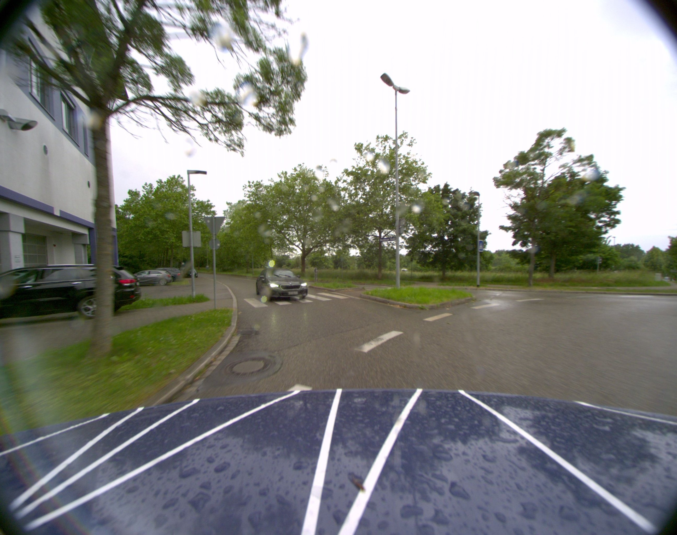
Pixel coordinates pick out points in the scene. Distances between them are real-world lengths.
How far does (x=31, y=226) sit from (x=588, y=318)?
90.0 ft

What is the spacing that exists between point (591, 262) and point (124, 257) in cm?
7417

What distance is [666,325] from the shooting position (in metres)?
6.18

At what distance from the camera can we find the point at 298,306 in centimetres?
995

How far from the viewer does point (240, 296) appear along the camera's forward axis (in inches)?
549

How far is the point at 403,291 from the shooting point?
402 inches

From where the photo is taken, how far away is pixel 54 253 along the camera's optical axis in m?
18.1

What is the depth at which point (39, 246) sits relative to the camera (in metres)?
16.8

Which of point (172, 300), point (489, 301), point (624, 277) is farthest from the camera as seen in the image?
point (624, 277)

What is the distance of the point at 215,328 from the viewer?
240 inches

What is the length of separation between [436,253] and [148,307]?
24498mm

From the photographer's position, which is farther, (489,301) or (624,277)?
(624,277)

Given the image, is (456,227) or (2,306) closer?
(2,306)

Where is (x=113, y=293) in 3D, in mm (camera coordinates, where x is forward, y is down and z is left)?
(7695, 756, 7333)

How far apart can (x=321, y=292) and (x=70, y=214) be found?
56.1ft

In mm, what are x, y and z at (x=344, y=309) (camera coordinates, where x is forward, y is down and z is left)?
(9118, 1512, -160)

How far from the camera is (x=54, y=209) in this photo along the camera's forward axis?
13.6m

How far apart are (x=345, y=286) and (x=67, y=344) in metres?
11.8

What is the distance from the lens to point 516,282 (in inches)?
802

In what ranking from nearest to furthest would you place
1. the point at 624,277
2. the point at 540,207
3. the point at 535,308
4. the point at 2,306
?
1. the point at 2,306
2. the point at 535,308
3. the point at 540,207
4. the point at 624,277

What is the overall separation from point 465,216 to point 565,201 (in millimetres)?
9002

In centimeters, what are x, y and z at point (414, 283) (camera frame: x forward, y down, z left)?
(2246, 126, -708)

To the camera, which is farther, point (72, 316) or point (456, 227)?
point (456, 227)
